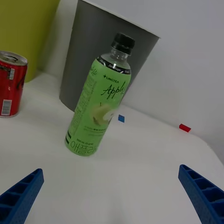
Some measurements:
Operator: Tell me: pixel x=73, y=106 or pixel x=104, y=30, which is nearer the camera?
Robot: Going with pixel x=104, y=30.
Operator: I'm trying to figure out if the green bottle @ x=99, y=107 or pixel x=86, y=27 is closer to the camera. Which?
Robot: The closer one is the green bottle @ x=99, y=107.
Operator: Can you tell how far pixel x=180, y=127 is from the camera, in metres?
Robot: Somewhere near 0.641 m.
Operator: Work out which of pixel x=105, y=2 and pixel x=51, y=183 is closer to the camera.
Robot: The nearer one is pixel x=51, y=183.
